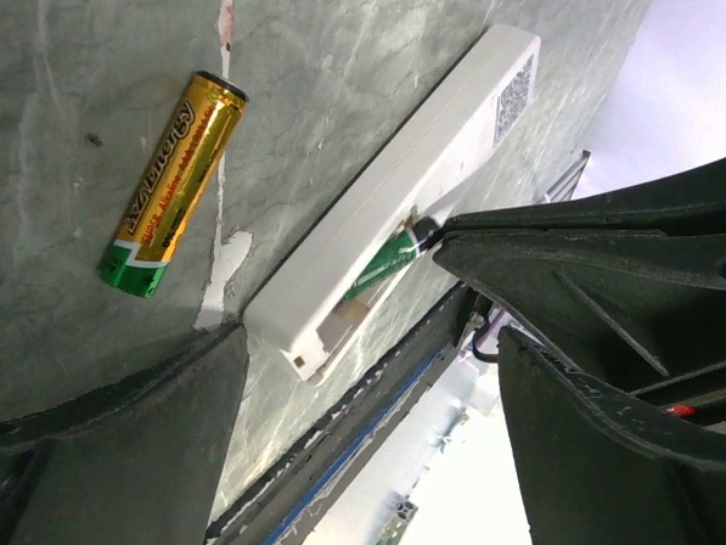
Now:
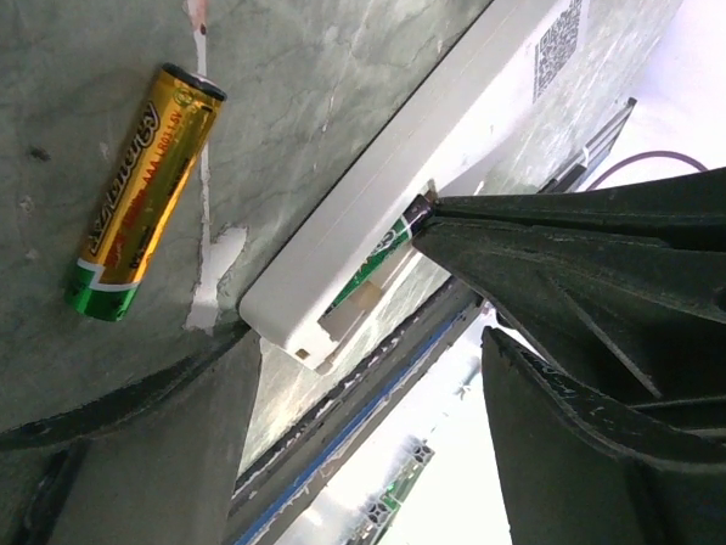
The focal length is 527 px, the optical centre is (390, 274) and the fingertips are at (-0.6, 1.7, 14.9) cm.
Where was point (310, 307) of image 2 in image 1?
[310, 309]
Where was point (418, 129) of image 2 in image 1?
[407, 158]
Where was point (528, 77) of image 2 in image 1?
[490, 124]
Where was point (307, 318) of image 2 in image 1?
[310, 322]
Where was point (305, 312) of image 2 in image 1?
[306, 313]
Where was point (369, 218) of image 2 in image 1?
[365, 235]
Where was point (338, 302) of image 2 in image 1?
[331, 313]
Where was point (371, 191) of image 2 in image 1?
[367, 210]
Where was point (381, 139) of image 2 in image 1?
[375, 163]
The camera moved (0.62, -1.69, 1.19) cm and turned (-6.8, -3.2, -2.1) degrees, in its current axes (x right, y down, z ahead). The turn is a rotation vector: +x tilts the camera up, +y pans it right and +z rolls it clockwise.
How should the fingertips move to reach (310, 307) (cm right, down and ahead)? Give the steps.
Same point in image 1: (310, 309)
Lens distortion: small
With the camera's turn undone = (310, 309) rotated by (6.8, 3.2, 2.1) degrees = (340, 244)
Shift in y = 244 − 307 = -63 px
Pixels from centre = 244 − 274 = -30 px
Depth = (focal length × move down − pixels from centre × move ahead) / shift = (527 × (-1.69) − (-30) × 1.19) / (-63) = (-890.63 − (-35.7)) / (-63) = -854.93 / (-63) = 13.6 cm
Right of the camera = (x − centre x) × depth / focal length = (310 − 390) × 13.6 / 527 = -2.1 cm
Down from the camera = (y − centre y) × depth / focal length = (307 − 274) × 13.6 / 527 = 0.9 cm
Offset = (right, down, depth) − fingertips = (-2.1, 0.9, 13.6) − (-0.6, 1.7, 14.9) = (-1.5, -0.8, -1.3) cm
Would the fingertips close on that exact spot? maybe
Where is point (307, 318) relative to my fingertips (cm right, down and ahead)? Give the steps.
Same point in image 1: (310, 322)
Lens distortion: small
With the camera's turn undone = (310, 322) rotated by (6.8, 3.2, 2.1) degrees = (340, 257)
Shift in y = 257 − 318 = -61 px
Pixels from centre = 257 − 274 = -17 px
Depth = (focal length × move down − pixels from centre × move ahead) / shift = (527 × (-1.69) − (-17) × 1.19) / (-61) = (-890.63 − (-20.23)) / (-61) = -870.4 / (-61) = 14.3 cm
Right of the camera = (x − centre x) × depth / focal length = (307 − 390) × 14.3 / 527 = -2.3 cm
Down from the camera = (y − centre y) × depth / focal length = (318 − 274) × 14.3 / 527 = 1.2 cm
Offset = (right, down, depth) − fingertips = (-2.3, 1.2, 14.3) − (-0.6, 1.7, 14.9) = (-1.7, -0.5, -0.6) cm
Would the fingertips close on that exact spot? yes
